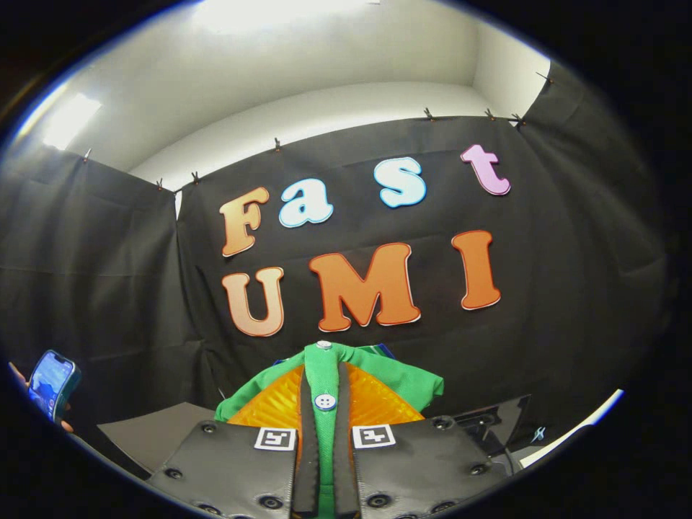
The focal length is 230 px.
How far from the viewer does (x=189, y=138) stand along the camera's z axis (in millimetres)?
1679

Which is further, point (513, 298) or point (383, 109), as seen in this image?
point (383, 109)

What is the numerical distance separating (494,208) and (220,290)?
4.211 ft

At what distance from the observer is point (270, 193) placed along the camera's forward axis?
1017 millimetres

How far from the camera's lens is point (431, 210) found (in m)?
0.840

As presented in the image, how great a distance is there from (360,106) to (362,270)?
147.8 centimetres

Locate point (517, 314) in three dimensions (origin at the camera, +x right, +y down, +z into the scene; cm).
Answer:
(67.6, 23.7, 69.2)

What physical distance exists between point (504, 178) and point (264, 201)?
3.704ft

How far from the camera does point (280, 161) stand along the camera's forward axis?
1064 mm

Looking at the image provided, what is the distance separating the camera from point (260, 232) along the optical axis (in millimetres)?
974

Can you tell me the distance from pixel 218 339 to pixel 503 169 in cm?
165.8

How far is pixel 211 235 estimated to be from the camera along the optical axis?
1.036m

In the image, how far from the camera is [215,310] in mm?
981

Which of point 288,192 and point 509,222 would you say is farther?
point 288,192

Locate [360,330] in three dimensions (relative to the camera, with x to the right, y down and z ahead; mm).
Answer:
(58, 300, 823)

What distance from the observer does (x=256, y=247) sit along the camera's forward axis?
3.159 feet

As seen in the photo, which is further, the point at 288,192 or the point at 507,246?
the point at 288,192
